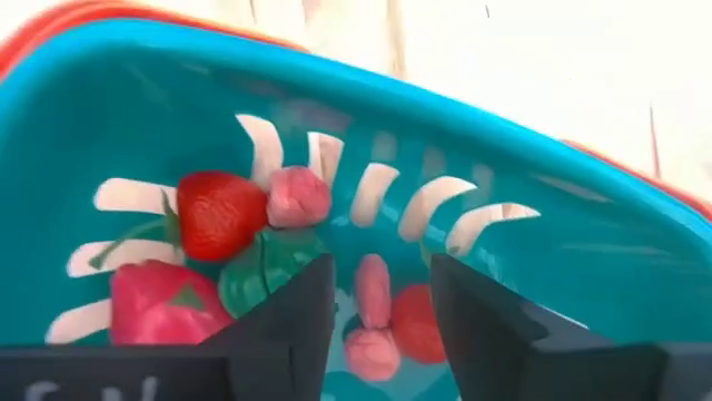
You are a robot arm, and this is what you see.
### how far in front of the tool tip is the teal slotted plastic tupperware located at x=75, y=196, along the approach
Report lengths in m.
0.021 meters

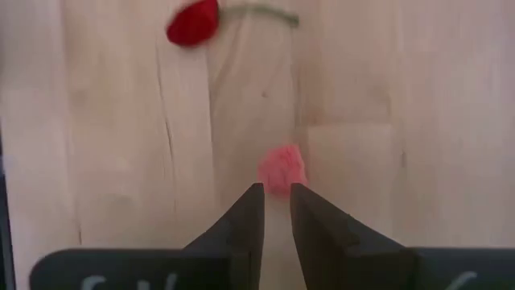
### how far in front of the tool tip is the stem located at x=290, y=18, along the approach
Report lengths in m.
0.052 meters

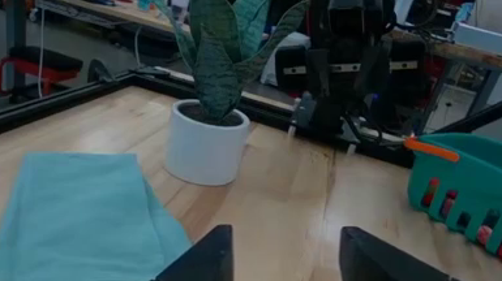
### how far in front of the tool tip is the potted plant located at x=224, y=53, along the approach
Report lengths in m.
0.346 meters

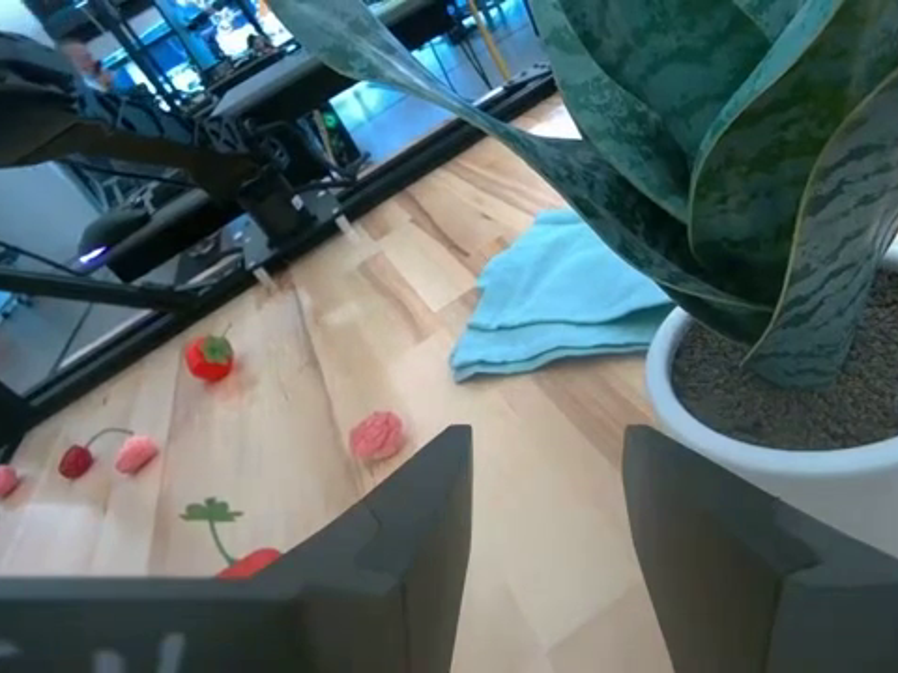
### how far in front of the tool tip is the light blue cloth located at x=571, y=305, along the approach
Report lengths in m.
0.245 meters

